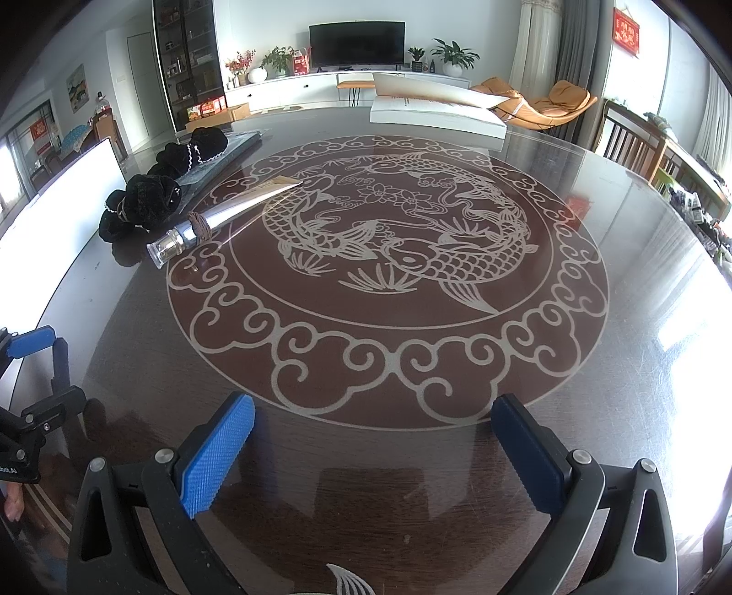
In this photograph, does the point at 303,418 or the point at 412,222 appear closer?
the point at 303,418

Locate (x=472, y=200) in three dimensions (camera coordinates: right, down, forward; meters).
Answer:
(0.087, -0.097, 0.215)

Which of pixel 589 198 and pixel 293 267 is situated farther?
pixel 589 198

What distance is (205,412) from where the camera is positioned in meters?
0.112

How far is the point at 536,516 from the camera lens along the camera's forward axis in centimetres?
8.3

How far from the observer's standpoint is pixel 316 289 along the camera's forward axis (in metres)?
0.156

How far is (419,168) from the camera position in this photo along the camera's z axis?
249 mm

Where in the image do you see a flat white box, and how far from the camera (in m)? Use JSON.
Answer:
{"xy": [438, 116], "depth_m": 0.332}

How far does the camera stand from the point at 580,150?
0.383m

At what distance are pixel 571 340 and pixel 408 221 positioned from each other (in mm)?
135

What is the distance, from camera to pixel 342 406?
4.63 inches

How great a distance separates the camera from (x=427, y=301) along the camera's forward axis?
0.497 ft

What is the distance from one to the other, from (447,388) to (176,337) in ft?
0.492

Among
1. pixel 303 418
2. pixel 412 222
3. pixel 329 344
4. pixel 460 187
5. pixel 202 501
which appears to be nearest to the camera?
pixel 202 501

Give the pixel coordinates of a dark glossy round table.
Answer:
(641, 320)

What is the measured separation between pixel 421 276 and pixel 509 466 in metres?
0.112

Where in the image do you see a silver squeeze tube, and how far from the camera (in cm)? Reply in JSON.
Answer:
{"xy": [228, 214], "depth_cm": 18.9}

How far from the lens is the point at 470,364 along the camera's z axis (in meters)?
0.129

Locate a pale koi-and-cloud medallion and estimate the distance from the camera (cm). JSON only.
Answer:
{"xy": [389, 279], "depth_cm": 16.1}

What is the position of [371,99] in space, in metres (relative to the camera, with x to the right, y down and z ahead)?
(0.004, -1.953, 2.024)

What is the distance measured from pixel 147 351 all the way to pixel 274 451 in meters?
0.104
